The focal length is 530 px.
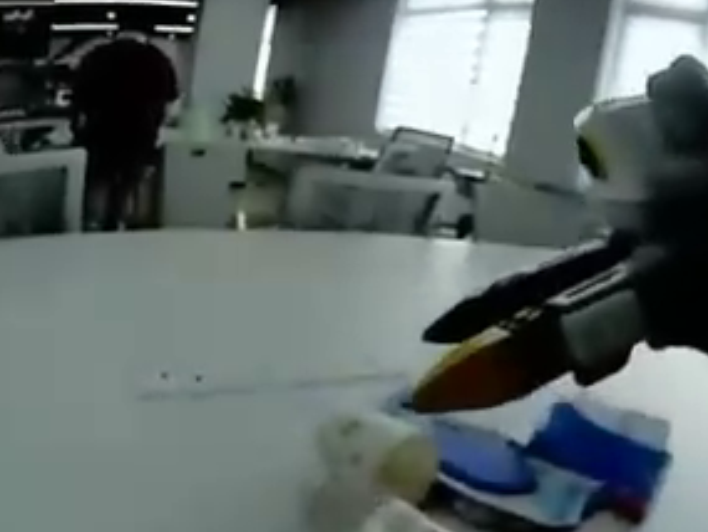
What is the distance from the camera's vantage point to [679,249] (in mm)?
184

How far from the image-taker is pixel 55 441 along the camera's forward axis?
38.3 centimetres

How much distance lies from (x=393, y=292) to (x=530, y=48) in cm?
282.6

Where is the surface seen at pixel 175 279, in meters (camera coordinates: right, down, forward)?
(-0.267, 0.014, 0.759)

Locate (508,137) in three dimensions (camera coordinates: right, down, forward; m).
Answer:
(0.958, -0.839, 3.210)

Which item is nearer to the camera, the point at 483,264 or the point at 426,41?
the point at 483,264

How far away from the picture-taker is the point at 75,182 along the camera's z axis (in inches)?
38.13

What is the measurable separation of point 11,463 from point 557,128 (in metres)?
3.047

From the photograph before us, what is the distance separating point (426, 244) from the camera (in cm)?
109.6

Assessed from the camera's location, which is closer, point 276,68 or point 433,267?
point 433,267

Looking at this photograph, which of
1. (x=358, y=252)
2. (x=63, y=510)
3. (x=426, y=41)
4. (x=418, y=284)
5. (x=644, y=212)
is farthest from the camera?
(x=426, y=41)

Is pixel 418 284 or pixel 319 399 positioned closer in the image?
pixel 319 399

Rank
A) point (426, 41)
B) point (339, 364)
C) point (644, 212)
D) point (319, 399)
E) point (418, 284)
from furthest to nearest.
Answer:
point (426, 41)
point (418, 284)
point (339, 364)
point (319, 399)
point (644, 212)

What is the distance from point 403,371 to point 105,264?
0.532 metres

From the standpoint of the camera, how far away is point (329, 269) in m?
0.874

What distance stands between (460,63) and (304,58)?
2.634 m

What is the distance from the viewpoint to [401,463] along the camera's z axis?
1.157 ft

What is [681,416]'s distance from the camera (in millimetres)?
535

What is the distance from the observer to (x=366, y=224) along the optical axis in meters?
1.255

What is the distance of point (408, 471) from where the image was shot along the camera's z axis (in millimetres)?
353

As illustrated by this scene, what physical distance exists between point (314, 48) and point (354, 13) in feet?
2.688

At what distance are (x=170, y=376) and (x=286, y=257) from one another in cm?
43.2

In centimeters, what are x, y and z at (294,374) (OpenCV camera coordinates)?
(-6.3, 11.1, 53.8)
